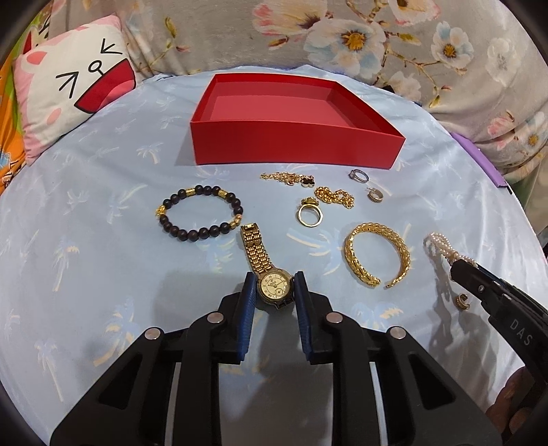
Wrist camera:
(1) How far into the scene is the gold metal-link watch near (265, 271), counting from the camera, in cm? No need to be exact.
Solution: The camera is 13 centimeters from the gold metal-link watch near (265, 271).
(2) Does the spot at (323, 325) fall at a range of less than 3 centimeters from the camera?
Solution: No.
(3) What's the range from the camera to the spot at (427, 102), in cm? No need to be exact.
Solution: 46 centimeters.
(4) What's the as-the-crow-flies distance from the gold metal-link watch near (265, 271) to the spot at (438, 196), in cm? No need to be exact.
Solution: They're about 26 centimeters apart.
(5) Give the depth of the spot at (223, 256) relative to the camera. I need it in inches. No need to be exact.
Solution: Close to 6 inches.
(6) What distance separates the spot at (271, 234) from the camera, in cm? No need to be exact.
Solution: It's 16 centimeters away.
